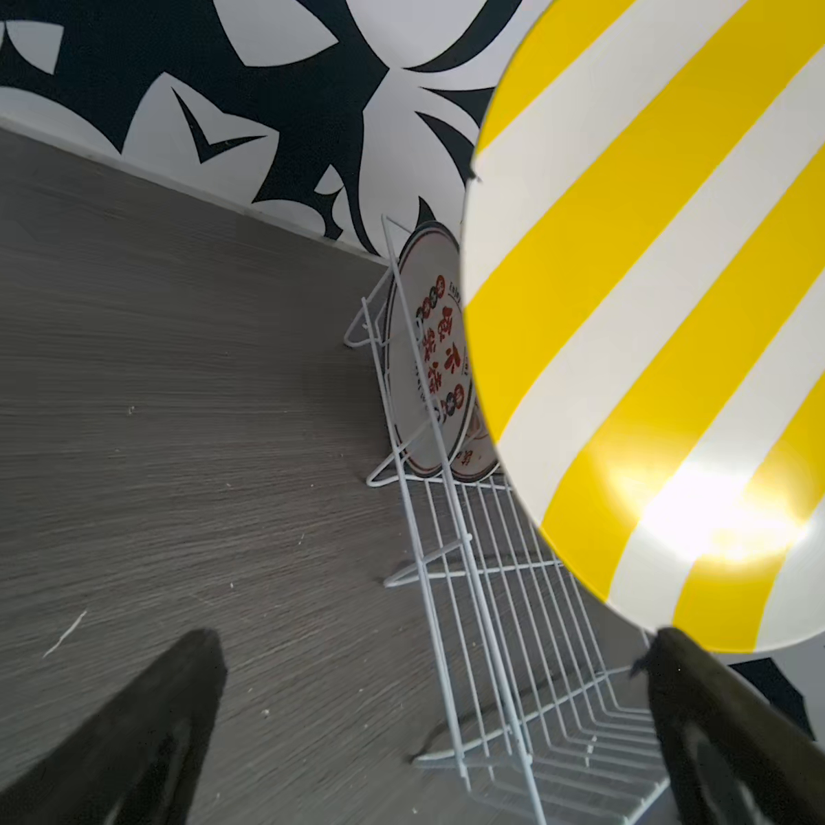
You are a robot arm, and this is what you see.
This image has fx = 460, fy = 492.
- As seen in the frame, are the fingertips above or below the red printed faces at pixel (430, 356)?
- below
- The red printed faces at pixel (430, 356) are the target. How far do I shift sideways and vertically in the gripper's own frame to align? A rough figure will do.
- 1 centimetre right and 7 centimetres down
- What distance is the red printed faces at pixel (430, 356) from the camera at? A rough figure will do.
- 41 centimetres
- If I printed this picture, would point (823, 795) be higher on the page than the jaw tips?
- no
